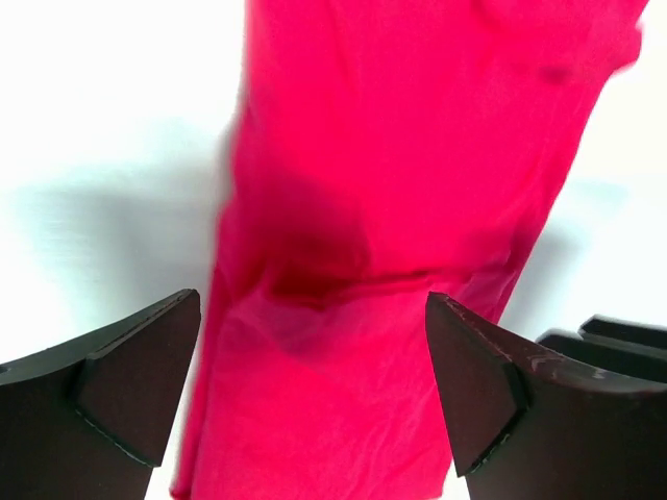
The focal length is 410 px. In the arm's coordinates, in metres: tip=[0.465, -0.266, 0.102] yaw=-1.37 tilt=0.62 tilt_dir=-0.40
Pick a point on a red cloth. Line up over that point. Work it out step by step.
Red cloth: at (409, 134)
Spot straight below the gripper: (262, 233)
Gap right in the picture ≈ 0.081 m
Gap up in the picture ≈ 0.048 m
Picture right, in the arm's axes = (cos(yaw), sin(yaw)) = (cos(-1.37), sin(-1.37)) = (0.199, -0.980)
Picture up, in the arm's axes = (-sin(yaw), cos(yaw)) = (0.980, 0.199)
Move = gap right · picture right + gap up · picture up = 0.081 · (0.199, -0.980) + 0.048 · (0.980, 0.199) = (0.063, -0.070) m
New position = tip + move = (0.465, -0.266) + (0.063, -0.070) = (0.528, -0.336) m
Distance to move = √(0.063² + (-0.070)²) = 0.094 m
Already lined up (within 0.02 m)? 0.094 ≥ 0.02, so no
